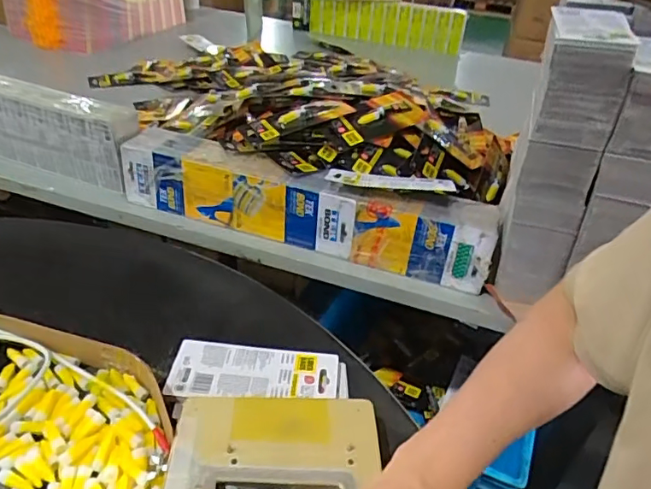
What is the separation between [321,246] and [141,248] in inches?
9.19

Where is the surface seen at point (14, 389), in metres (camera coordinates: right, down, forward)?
(-0.283, 0.132, 0.473)

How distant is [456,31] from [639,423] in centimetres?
159.7

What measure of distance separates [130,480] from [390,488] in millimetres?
209

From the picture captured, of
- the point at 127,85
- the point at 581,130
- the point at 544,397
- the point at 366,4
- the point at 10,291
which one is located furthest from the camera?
the point at 366,4

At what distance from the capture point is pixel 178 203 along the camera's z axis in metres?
0.720

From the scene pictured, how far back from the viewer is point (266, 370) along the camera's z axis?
19.90 inches

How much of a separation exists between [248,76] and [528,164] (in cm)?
73.7

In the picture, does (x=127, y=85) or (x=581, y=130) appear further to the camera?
(x=127, y=85)

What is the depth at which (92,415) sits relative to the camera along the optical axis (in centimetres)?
44.9

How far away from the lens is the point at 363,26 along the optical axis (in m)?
1.747

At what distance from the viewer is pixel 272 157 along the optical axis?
0.702 meters

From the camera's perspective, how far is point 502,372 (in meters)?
0.377

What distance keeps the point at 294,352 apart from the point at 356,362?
68mm

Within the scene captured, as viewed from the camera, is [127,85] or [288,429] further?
[127,85]

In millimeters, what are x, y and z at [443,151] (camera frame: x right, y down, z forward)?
(167, -130, 733)

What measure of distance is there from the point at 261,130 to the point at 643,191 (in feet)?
1.509

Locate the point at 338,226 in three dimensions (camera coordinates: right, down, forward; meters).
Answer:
(0.017, -0.022, 0.654)

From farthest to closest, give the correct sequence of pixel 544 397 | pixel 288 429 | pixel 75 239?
pixel 75 239 → pixel 288 429 → pixel 544 397

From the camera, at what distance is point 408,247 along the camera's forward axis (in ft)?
2.109

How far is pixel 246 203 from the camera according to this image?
0.686 m

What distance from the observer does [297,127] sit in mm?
722

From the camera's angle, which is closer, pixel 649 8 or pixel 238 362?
pixel 238 362
